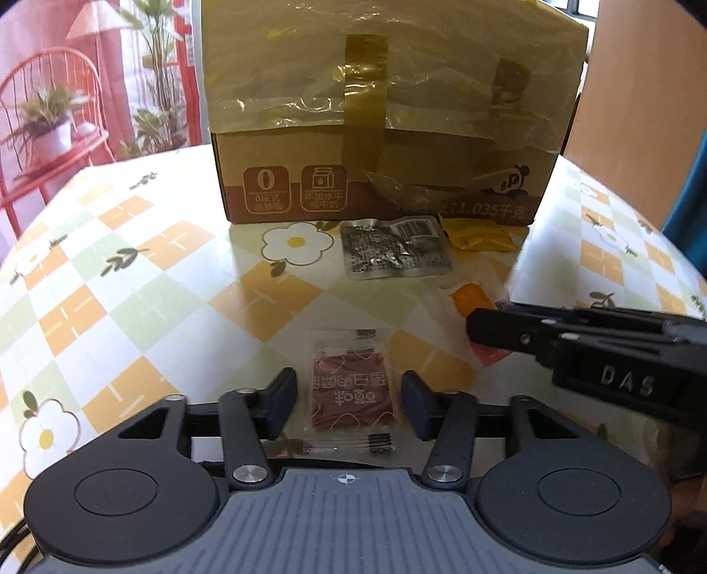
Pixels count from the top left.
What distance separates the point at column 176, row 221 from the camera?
roughly 10.2 in
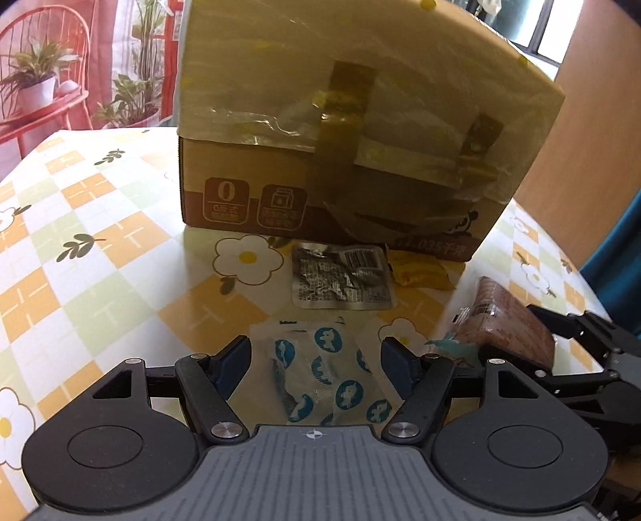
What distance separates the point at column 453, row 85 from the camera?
roughly 6.2 in
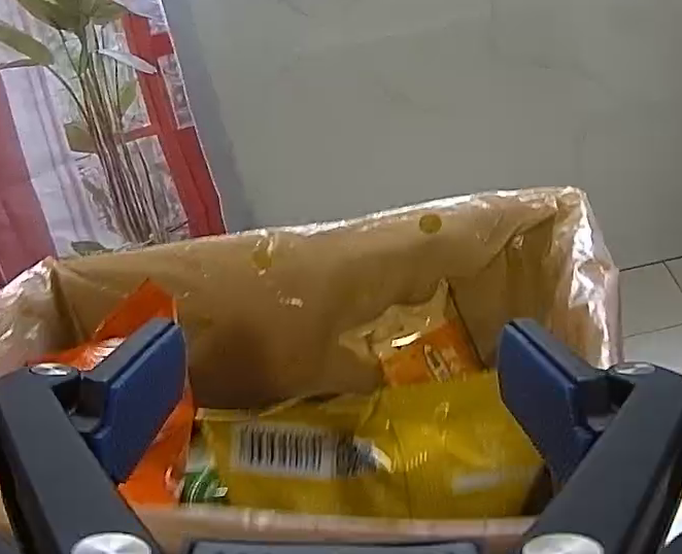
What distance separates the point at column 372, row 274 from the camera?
roughly 14.0 in
